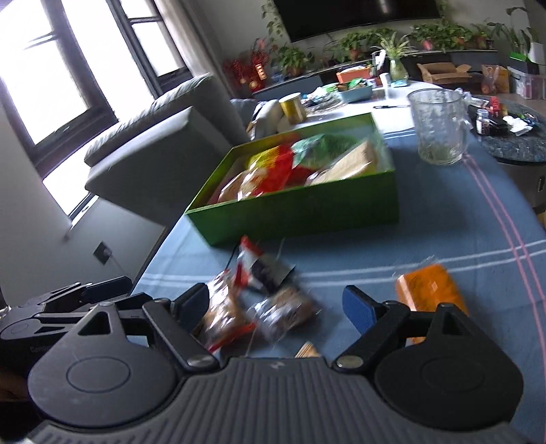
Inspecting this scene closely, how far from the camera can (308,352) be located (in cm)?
19.0

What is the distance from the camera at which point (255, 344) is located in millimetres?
222

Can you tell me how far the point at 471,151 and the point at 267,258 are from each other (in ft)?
1.151

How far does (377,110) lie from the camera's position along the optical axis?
0.789 metres

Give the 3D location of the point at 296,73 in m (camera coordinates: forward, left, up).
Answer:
(2.064, -0.196, 1.435)

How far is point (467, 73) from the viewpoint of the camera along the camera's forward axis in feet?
4.581

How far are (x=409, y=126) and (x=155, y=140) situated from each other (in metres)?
0.701

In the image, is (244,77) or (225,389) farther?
(244,77)

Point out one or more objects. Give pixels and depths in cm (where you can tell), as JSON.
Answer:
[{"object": "red-and-white packet", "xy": [250, 261], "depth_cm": 25.6}, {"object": "clear-wrapped biscuit pack", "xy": [222, 315]}, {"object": "glass mug", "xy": [438, 129]}, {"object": "green box", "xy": [307, 210], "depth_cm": 28.5}, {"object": "orange packet", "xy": [430, 295], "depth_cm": 15.7}, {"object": "dark side table", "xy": [512, 140]}]

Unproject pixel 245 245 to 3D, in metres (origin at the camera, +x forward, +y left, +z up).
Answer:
(0.266, 0.032, -0.019)

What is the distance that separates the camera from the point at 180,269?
359mm

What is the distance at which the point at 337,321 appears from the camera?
21.1cm

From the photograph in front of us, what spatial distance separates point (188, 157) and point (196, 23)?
2154 mm

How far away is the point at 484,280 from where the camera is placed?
16.8 cm

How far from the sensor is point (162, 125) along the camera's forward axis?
0.572 m

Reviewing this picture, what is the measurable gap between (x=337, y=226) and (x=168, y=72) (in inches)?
86.90

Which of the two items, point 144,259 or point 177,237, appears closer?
point 177,237

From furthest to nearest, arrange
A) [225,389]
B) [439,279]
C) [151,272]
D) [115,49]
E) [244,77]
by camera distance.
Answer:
[244,77] → [115,49] → [151,272] → [439,279] → [225,389]
